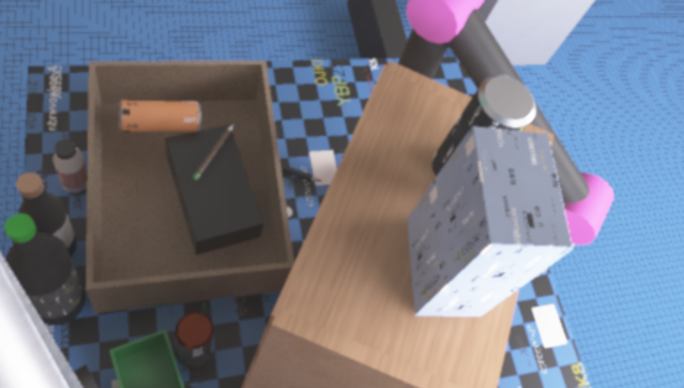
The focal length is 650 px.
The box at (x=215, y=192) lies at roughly 1123 millimeters from the camera.
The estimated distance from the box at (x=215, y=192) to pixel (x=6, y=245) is 1035 millimeters.
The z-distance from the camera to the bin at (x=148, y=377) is 1038 millimeters.
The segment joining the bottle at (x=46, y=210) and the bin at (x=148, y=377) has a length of 298 millimeters.
